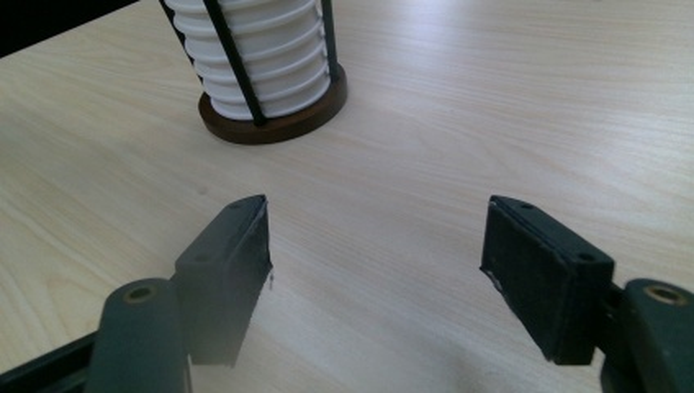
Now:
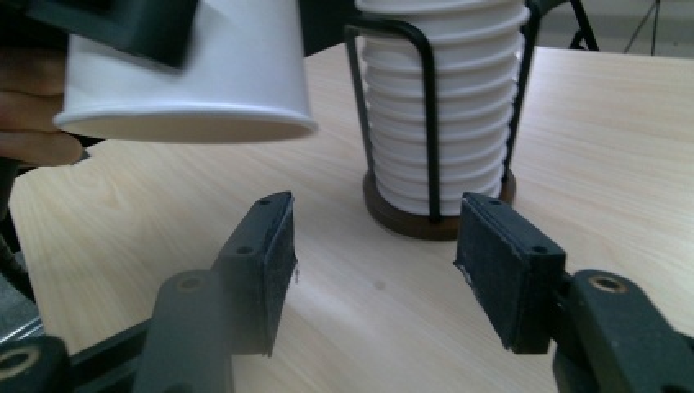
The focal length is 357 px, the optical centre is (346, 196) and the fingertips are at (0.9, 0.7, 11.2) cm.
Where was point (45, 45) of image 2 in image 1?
out of view
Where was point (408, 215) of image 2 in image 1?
[235, 122]
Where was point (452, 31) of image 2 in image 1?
out of view
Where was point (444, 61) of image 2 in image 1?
out of view
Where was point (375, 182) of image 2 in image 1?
[210, 98]
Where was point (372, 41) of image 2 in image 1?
out of view
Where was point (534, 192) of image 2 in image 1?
[365, 89]
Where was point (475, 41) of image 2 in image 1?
out of view
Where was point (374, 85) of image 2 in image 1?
out of view
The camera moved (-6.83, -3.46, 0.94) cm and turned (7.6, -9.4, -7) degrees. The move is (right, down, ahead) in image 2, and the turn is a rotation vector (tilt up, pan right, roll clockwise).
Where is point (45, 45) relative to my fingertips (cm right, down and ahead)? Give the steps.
Same point in image 1: out of view, so can't triangulate
Estimated depth: about 13.4 cm
Right of the camera = (x - centre x) * depth / focal length = (45 - 346) * 13.4 / 357 = -11.3 cm
Down from the camera = (y - centre y) * depth / focal length = (45 - 196) * 13.4 / 357 = -5.7 cm
Offset = (right, down, depth) - fingertips = (-11.3, -5.7, 13.4) - (0.9, 0.7, 11.2) = (-12.2, -6.4, 2.2) cm
Is that point where the fingertips would close? no
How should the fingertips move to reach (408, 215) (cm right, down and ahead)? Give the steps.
Same point in image 1: (235, 122)
Lens distortion: small
Without the rotation = (235, 122) rotated by (-7.6, 9.4, 7) degrees = (305, 163)
Shift in x = 305 - 408 = -103 px
Pixels from centre = 305 - 346 = -41 px
Depth = (focal length * move right - pixels from centre * move ahead) / shift = (357 * (-6.83) - (-41) * 0.94) / (-103) = (-2438.31 - (-38.54)) / (-103) = -2399.77 / (-103) = 23.3 cm
Right of the camera = (x - centre x) * depth / focal length = (408 - 346) * 23.3 / 357 = 4.0 cm
Down from the camera = (y - centre y) * depth / focal length = (215 - 196) * 23.3 / 357 = 1.2 cm
Offset = (right, down, depth) - fingertips = (4.0, 1.2, 23.3) - (0.9, 0.7, 11.2) = (3.1, 0.5, 12.1) cm
Is that point where the fingertips would close? no
